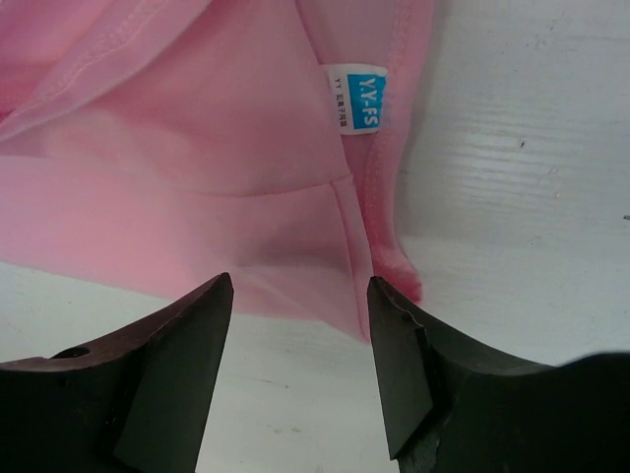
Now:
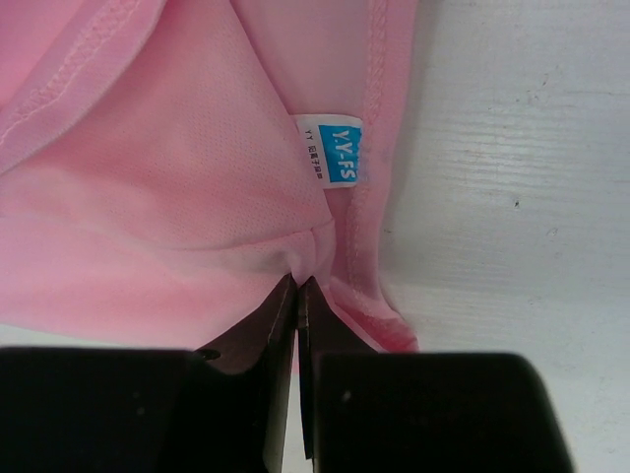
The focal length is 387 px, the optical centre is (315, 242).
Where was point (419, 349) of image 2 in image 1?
[424, 294]
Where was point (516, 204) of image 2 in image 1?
[521, 144]
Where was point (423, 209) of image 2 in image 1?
[438, 150]
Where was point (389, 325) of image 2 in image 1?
[398, 270]
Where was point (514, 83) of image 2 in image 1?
[524, 28]
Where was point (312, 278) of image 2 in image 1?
moved
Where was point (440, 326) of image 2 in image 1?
[447, 269]
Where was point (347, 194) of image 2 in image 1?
[369, 140]
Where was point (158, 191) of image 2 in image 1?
[193, 132]
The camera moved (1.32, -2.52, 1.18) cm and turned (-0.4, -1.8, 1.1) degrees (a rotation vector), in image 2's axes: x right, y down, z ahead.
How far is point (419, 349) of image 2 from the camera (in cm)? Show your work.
In image 1: (424, 294)
Lens distortion: small
Corrected for the turn = (424, 294) rotated by (0.4, 1.8, -1.1) degrees = (438, 289)
Shift in y = 289 - 349 = -60 px
Pixels from centre = 289 - 242 = 47 px
Depth = (focal length * move down - pixels from centre * move ahead) / shift = (387 * (-2.52) - 47 * 1.18) / (-60) = (-975.24 - 55.46) / (-60) = -1030.7 / (-60) = 17.2 cm
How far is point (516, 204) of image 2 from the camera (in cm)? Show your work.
In image 1: (521, 144)
Lens distortion: small
Corrected for the turn = (521, 144) rotated by (0.4, 1.8, -1.1) degrees = (535, 135)
Shift in y = 135 - 204 = -69 px
Pixels from centre = 135 - 242 = -107 px
Depth = (focal length * move down - pixels from centre * move ahead) / shift = (387 * (-2.52) - (-107) * 1.18) / (-69) = (-975.24 - (-126.26)) / (-69) = -848.98 / (-69) = 12.3 cm
